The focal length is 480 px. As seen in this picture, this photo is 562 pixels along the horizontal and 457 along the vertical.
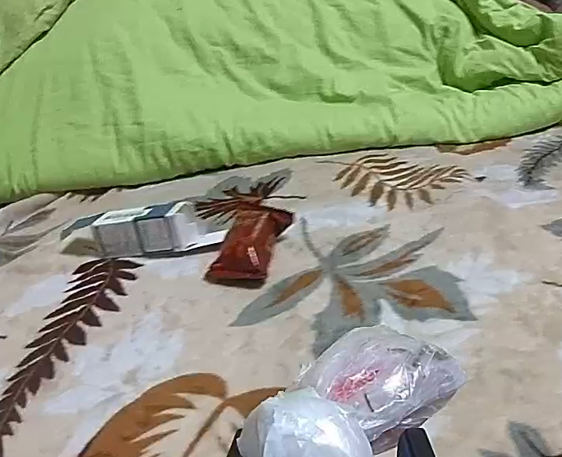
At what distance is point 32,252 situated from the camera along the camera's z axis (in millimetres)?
407

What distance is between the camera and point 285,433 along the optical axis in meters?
0.084

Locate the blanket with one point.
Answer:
[491, 298]

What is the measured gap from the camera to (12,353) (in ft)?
0.960

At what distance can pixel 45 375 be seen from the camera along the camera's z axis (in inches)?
10.74

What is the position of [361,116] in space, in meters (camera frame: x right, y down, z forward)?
(0.094, -0.138, 0.570)

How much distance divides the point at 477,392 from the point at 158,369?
0.182 metres

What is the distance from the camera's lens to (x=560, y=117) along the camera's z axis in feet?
1.977

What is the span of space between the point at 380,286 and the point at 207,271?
0.127m

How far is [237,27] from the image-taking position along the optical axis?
0.634 m

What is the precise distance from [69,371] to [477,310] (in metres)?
0.262

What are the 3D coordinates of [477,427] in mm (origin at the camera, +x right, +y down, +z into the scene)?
(93, 92, 199)

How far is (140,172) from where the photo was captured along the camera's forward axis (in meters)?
0.554

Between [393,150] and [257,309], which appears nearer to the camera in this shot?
[257,309]

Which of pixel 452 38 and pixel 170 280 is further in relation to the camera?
pixel 452 38

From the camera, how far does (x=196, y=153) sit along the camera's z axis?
21.63 inches

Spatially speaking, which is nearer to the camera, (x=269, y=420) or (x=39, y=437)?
(x=269, y=420)

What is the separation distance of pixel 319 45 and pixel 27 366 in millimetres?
546
